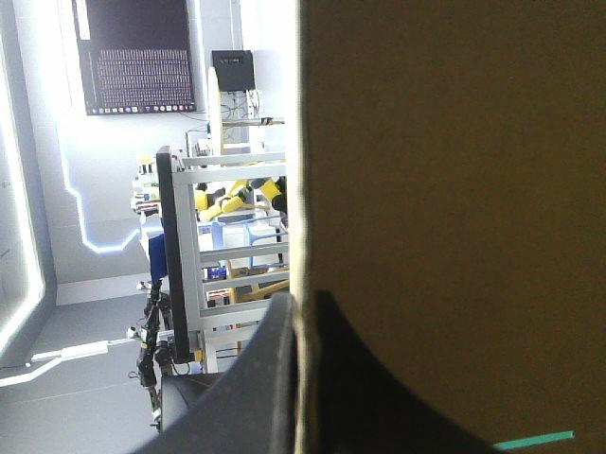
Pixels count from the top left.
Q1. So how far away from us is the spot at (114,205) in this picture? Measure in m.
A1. 5.878 m.

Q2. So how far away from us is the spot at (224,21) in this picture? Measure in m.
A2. 5.880 m.

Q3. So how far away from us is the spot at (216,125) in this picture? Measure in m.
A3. 4.057 m.

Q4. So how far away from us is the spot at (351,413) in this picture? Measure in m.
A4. 0.067 m.

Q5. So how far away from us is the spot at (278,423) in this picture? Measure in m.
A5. 0.067 m.

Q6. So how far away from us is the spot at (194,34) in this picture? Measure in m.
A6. 5.814 m.

